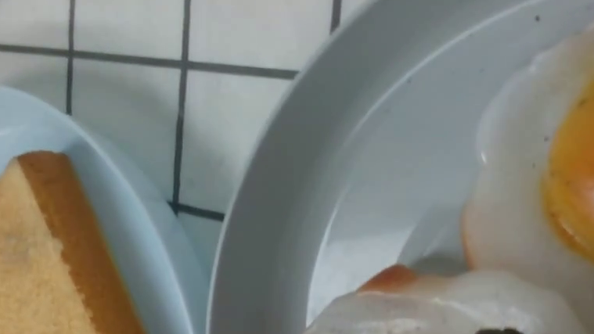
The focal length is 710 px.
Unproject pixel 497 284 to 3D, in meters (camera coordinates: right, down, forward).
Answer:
(0.039, 0.023, 0.135)

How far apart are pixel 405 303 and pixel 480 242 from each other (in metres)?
0.021

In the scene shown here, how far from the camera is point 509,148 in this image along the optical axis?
5.57 inches

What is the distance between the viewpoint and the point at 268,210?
0.556 ft

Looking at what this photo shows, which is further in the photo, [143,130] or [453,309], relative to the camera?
[143,130]

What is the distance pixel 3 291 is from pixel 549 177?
0.540ft

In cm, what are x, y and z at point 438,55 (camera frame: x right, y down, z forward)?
(3.0, -2.4, 15.2)

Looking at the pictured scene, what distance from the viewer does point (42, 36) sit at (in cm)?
23.8

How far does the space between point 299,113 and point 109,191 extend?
3.20 inches

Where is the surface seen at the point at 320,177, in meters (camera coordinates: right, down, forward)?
(0.006, 0.003, 0.168)

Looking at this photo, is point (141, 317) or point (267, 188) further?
point (141, 317)

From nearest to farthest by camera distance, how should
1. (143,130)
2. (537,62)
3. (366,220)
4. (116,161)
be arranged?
(537,62) < (366,220) < (116,161) < (143,130)

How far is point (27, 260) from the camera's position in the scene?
8.32 inches

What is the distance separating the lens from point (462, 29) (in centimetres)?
14.8

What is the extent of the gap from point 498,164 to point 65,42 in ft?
0.490

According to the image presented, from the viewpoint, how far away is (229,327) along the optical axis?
0.175 metres

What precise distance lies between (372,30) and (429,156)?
30 millimetres

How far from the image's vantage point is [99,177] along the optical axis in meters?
0.216

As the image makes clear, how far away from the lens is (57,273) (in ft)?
0.670

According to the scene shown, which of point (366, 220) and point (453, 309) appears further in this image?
point (366, 220)

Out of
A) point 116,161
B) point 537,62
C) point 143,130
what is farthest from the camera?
point 143,130

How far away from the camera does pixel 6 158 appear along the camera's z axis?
0.799 feet

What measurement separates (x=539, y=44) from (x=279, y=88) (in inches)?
2.69
